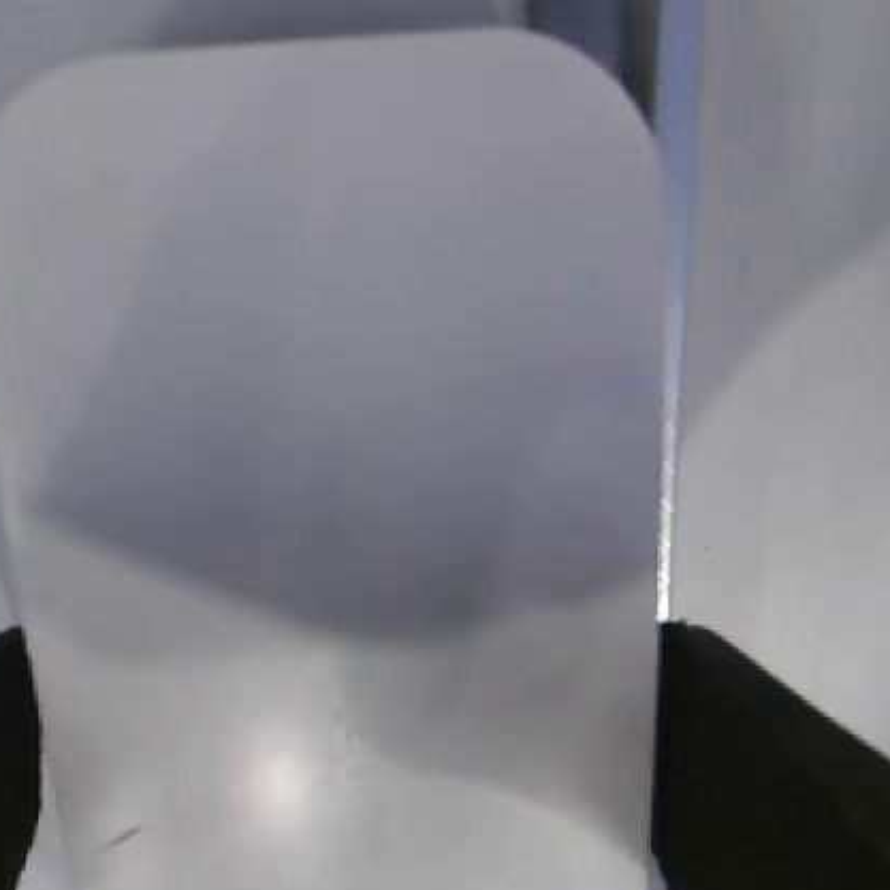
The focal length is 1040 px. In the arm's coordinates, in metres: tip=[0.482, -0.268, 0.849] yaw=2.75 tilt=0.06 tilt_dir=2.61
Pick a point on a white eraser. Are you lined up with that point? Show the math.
White eraser: at (327, 515)
Going straight down, the gripper lands at: (340, 692)
Error right in the picture ~ -0.002 m
Error up in the picture ~ 0.027 m
Picture right, in the arm's axes = (cos(yaw), sin(yaw)) = (cos(2.75), sin(2.75)) = (-0.924, 0.382)
Picture up, in the arm's axes = (-sin(yaw), cos(yaw)) = (-0.382, -0.924)
Move = error right * picture right + error up * picture up = -0.002 * (-0.924, 0.382) + 0.027 * (-0.382, -0.924) = (-0.008, -0.026) m
Goal = tip + move = (0.482, -0.268) + (-0.008, -0.026) = (0.474, -0.294) m
Distance to move = sqrt((-0.008)**2 + (-0.026)**2) = 0.027 m
Lined up (within 0.02 m)? 0.027 >= 0.02, so no
